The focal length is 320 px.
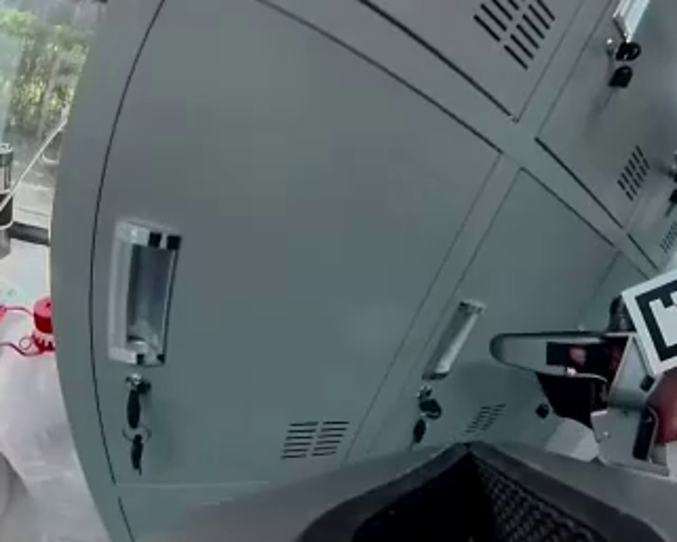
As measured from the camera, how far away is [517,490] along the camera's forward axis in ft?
0.206

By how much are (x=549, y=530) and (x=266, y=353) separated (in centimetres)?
24.9

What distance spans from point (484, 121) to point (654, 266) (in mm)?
573

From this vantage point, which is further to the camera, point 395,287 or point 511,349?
point 395,287

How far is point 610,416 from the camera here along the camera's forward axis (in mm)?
164

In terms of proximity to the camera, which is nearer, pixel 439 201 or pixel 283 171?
pixel 283 171

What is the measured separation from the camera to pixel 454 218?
0.264 meters

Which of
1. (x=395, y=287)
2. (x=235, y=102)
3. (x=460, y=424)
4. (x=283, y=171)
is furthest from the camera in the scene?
(x=460, y=424)

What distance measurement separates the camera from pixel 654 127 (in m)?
0.272

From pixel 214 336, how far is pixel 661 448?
373 millimetres

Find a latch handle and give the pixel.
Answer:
[144, 296]

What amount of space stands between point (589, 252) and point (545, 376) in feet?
0.761

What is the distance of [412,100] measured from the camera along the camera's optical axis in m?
0.210

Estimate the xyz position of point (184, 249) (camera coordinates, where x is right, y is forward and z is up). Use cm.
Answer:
(-10.3, 22.0, 1.4)

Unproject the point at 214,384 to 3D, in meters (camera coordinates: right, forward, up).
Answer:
(-0.109, 0.273, -0.093)

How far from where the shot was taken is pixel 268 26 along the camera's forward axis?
17.2cm

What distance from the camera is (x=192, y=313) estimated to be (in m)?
0.241

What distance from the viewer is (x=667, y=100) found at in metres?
0.254
